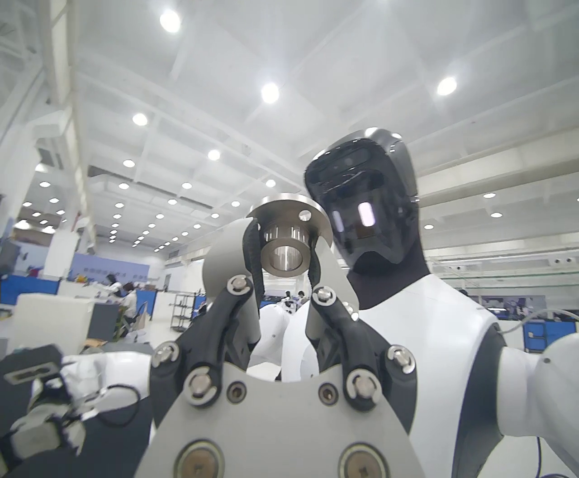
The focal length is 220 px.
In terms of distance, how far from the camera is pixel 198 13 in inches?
126.92

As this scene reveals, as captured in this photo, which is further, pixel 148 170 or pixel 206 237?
pixel 206 237

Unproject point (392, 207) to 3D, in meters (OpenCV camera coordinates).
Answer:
(0.163, -0.050, 0.315)

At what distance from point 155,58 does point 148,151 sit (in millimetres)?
2335

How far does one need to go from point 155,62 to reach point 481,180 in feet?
22.58

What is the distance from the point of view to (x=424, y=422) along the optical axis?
0.19m

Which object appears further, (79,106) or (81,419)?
(79,106)

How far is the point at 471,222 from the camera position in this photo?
581.6cm

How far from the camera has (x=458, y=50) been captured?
9.706ft

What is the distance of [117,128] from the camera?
507.3cm

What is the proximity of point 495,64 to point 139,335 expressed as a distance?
24.010ft

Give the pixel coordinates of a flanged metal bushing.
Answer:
(286, 225)

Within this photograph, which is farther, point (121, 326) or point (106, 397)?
point (121, 326)

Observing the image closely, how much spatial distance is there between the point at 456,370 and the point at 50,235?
9543 mm

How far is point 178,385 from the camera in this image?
6.4 centimetres

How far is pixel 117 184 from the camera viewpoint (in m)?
6.75

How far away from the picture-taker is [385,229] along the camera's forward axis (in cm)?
32.6

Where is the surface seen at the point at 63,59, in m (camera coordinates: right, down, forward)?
(-4.075, -3.386, 3.495)
